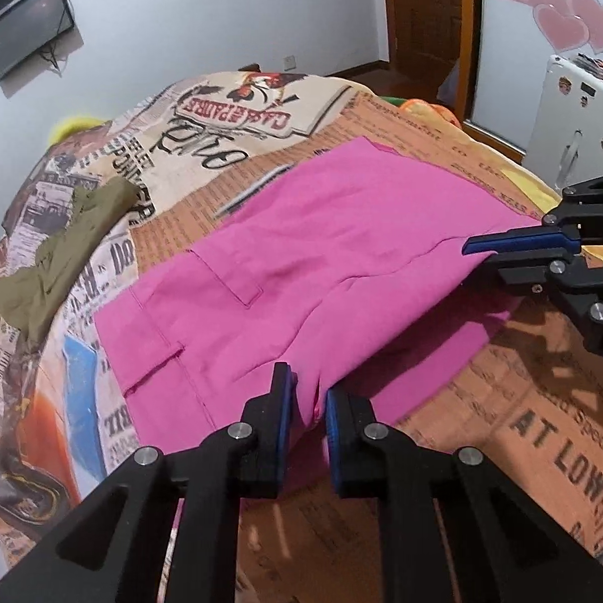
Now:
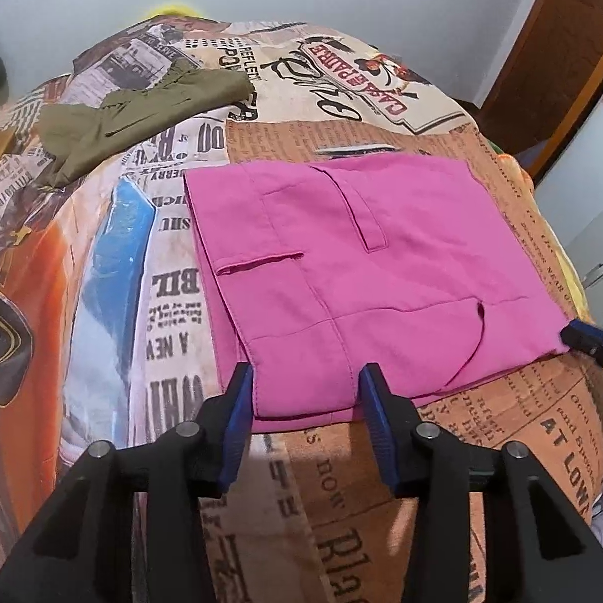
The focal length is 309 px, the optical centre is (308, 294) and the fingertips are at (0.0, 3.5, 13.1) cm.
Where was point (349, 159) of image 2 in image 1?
[243, 208]
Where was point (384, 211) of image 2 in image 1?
[248, 258]
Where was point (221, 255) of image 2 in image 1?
[124, 380]
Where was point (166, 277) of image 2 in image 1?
[112, 418]
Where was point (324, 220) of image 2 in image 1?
[202, 298]
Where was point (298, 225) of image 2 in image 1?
[181, 317]
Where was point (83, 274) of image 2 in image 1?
[67, 432]
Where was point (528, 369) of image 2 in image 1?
[483, 356]
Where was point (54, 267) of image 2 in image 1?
[53, 429]
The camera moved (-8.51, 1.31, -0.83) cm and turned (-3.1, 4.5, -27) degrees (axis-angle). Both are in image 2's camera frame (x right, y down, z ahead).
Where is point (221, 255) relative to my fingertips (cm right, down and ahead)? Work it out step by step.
Match in image 1: (124, 380)
Lens distortion: too large to triangulate
Depth by eye ≈ 16.0 cm
Right of the camera ≈ -4.7 cm
Down from the camera ≈ -2.1 cm
Offset = (right, down, depth) − fingertips = (-4.7, -2.1, 16.0) − (0.0, 3.5, 13.1) = (-4.7, -5.6, 2.9) cm
Between the fingers? no
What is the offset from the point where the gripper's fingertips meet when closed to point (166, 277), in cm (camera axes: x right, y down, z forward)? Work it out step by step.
Match in image 1: (112, 418)
Lens distortion: too large to triangulate
Depth by eye ≈ 16.6 cm
Right of the camera ≈ -8.2 cm
Down from the camera ≈ -1.0 cm
Offset = (right, down, depth) − fingertips = (-8.2, -1.0, 16.6) − (0.0, 3.5, 13.1) = (-8.2, -4.5, 3.5) cm
Between the fingers? no
